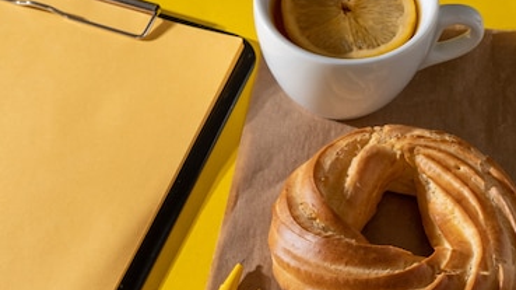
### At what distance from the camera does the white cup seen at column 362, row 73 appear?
577 millimetres

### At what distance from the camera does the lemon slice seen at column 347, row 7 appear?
591 millimetres

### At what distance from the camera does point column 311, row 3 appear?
595 millimetres

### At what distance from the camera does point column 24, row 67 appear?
659 millimetres

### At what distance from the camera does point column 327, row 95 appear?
599 millimetres

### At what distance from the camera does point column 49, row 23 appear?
676 millimetres

